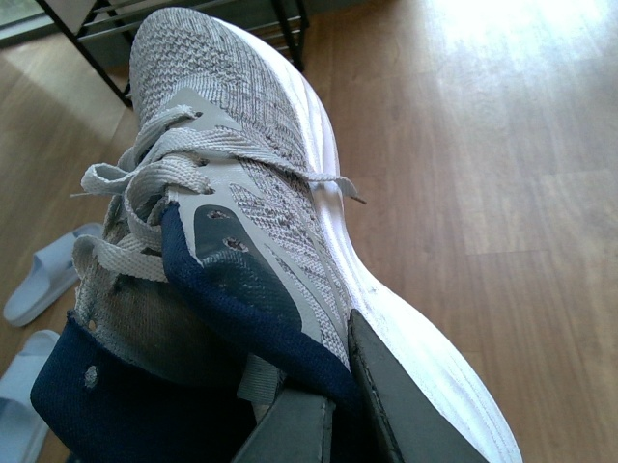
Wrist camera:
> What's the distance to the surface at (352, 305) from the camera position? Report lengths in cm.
About 11.0 centimetres from the camera.
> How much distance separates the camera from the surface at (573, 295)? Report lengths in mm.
503 millimetres.
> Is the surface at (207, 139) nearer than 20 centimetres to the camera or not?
Yes
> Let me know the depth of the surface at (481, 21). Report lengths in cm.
83.4 centimetres or so.
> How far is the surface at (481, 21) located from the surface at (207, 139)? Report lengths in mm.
Straight line: 932 millimetres.
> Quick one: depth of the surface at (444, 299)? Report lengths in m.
I'd estimate 0.544 metres.
